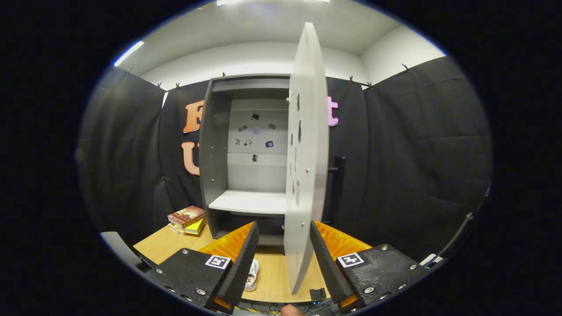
Prompt: Compare the spot at pixel (240, 121) with the spot at pixel (176, 180): which one is closer to the camera? Answer in a sentence.
Response: Looking at the spot at pixel (240, 121) and the spot at pixel (176, 180), the camera sits closer to the spot at pixel (240, 121).

Prompt: Is it the case that the spot at pixel (165, 198) is closer to the camera than the spot at pixel (202, 179)? Yes or no?
Response: no

Prompt: What's the depth of the spot at pixel (170, 111) in this frame? Answer in a sentence.
Response: The spot at pixel (170, 111) has a depth from the camera of 93.0 centimetres.

Prompt: So which is further, the spot at pixel (258, 98) or the spot at pixel (214, 173)? Answer in a sentence.
Response: For the spot at pixel (258, 98) versus the spot at pixel (214, 173), the deeper object is the spot at pixel (258, 98).

